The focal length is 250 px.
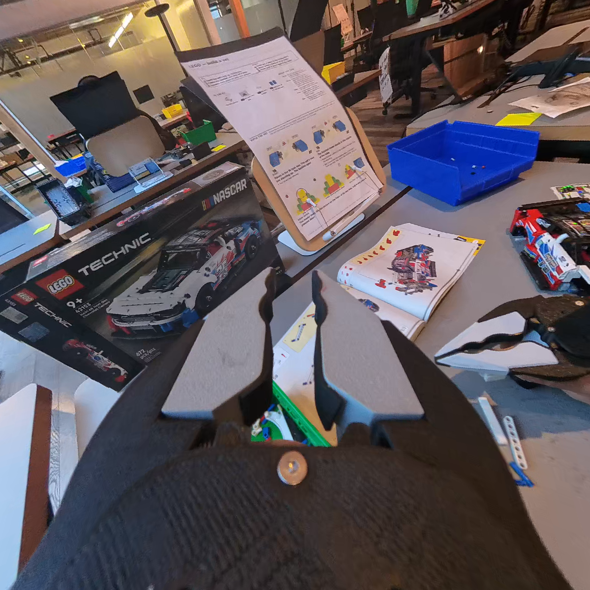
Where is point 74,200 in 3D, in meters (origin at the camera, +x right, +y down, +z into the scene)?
(-1.115, -0.480, 1.254)

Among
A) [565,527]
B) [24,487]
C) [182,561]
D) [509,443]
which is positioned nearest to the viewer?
[182,561]

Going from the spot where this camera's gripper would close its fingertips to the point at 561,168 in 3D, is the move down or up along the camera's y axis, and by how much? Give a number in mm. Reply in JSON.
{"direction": "up", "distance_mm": 301}

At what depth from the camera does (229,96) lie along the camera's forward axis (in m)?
0.504

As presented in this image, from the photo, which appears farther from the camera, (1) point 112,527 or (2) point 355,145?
(2) point 355,145

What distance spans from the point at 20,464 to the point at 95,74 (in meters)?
6.460

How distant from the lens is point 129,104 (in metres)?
1.177

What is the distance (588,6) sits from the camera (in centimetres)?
415.4

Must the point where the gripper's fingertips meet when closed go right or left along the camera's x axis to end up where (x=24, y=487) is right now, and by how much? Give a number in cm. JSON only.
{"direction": "left", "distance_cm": 37.7}

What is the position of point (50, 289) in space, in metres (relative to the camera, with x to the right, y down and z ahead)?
(-0.373, -0.008, 0.377)

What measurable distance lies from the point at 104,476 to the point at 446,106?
1.177 m

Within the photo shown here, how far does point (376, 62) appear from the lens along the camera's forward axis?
149.94 inches

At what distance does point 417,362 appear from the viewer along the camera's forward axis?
3.04 inches

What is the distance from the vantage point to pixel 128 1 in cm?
386.6

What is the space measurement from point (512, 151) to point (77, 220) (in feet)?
5.721

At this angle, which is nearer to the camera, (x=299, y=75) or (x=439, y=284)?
(x=439, y=284)

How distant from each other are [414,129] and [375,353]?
3.443ft

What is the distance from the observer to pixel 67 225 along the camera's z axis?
1.275 m

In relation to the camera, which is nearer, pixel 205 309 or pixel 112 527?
pixel 112 527

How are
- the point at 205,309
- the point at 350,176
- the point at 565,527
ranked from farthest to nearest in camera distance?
1. the point at 350,176
2. the point at 205,309
3. the point at 565,527

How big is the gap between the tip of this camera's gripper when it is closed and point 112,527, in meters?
0.127

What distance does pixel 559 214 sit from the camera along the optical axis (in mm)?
448

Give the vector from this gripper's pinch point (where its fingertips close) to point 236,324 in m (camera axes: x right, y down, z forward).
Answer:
(-0.021, 0.026, -0.061)

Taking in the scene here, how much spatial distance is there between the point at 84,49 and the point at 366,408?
22.313 ft

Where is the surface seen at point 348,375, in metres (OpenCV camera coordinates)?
(0.016, 0.024, 0.073)

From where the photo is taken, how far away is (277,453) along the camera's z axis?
0.171ft

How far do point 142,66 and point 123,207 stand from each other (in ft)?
16.716
